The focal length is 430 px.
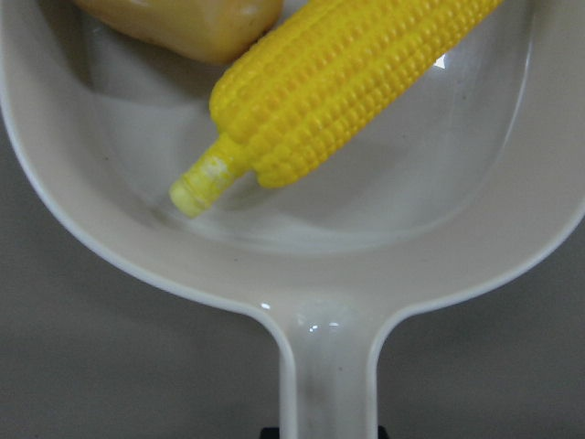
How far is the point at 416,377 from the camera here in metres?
0.205

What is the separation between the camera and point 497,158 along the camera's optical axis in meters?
0.201

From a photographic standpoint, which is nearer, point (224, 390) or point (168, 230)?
point (168, 230)

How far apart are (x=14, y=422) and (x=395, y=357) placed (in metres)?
0.177

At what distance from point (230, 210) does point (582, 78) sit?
0.159 meters

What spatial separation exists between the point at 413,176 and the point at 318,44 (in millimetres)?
80

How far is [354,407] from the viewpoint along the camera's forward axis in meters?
0.143

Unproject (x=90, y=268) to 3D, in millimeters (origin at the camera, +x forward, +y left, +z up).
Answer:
(190, 91, -21)

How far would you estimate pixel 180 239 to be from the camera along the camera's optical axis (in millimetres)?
172

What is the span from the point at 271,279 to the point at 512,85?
0.148m

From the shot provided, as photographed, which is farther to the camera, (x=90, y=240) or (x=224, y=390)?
(x=224, y=390)

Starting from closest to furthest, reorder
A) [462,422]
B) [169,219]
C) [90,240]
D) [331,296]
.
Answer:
[90,240] → [331,296] → [169,219] → [462,422]

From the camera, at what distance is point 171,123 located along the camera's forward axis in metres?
0.183

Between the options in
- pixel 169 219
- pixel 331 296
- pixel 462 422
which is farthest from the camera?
pixel 462 422

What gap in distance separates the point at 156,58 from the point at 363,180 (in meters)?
0.105

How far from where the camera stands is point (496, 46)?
0.200 metres

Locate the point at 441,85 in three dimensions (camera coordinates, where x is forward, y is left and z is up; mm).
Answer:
(199, -70, 64)

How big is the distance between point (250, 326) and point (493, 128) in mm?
147

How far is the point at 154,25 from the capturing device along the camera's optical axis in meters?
0.150

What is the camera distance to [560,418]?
0.213 meters

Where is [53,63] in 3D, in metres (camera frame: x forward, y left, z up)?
(0.159, 0.090, 0.059)

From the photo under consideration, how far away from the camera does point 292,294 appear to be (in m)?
0.152
